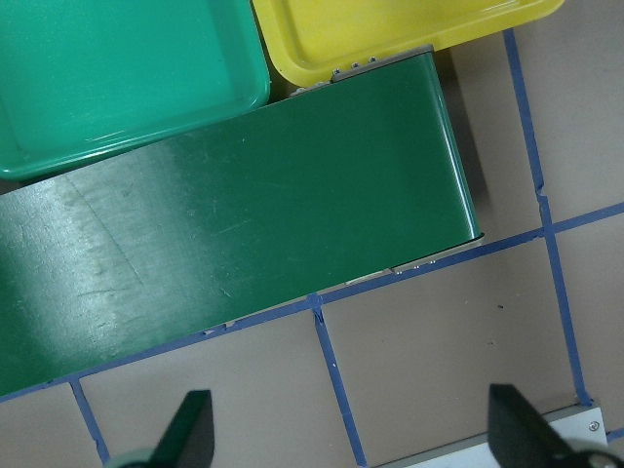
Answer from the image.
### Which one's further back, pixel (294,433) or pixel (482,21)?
pixel (294,433)

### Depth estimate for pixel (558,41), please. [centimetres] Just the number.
41.1

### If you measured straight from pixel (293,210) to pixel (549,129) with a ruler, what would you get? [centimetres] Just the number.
26.0

